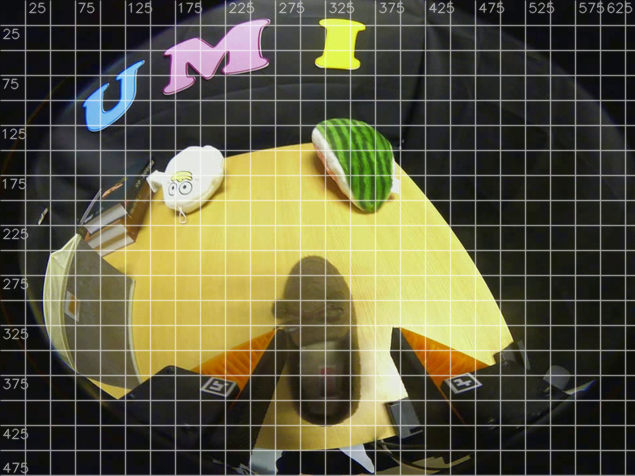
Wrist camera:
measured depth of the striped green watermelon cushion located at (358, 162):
14.1 inches
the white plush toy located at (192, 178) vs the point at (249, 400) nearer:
the point at (249, 400)
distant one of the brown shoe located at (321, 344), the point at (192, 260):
the point at (192, 260)
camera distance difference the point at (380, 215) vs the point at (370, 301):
4.6 inches
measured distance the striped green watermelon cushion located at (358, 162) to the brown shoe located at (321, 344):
12.9 inches
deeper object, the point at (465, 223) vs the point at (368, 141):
the point at (465, 223)
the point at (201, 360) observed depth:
9.2 inches
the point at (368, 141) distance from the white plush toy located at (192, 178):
14.5 inches
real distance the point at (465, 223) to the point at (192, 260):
34.8 inches
